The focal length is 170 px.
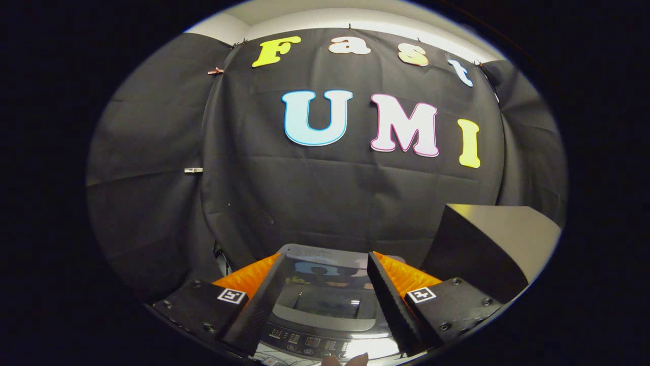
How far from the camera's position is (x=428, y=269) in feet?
0.965

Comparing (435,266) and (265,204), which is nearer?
(435,266)

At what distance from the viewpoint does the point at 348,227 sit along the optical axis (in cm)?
71.2

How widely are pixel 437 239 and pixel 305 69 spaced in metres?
0.914

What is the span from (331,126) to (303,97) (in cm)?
20.6

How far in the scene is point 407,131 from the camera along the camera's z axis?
2.025 ft

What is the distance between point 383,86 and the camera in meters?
0.585

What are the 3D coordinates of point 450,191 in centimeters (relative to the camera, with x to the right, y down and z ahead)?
(58.0, 0.9, 64.2)

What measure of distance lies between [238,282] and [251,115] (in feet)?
2.638

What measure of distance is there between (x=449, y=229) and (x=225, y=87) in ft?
3.786

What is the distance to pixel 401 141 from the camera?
0.629 metres

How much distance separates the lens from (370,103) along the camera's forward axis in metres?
0.607

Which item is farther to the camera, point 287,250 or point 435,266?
point 287,250

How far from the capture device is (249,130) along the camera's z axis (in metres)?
0.660

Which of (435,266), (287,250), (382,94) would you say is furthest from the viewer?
(382,94)

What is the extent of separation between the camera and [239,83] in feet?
2.028

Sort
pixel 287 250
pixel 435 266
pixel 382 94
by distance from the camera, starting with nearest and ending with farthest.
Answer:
pixel 435 266, pixel 287 250, pixel 382 94

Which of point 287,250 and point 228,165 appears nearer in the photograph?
point 287,250

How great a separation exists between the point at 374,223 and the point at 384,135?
1.418 feet

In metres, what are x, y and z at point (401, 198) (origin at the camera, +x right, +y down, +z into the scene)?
(0.310, 0.043, 0.669)

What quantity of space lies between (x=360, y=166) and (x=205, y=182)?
0.751 meters

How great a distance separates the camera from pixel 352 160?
659 mm

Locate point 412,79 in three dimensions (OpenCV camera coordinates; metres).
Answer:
(0.404, -0.616, 0.557)
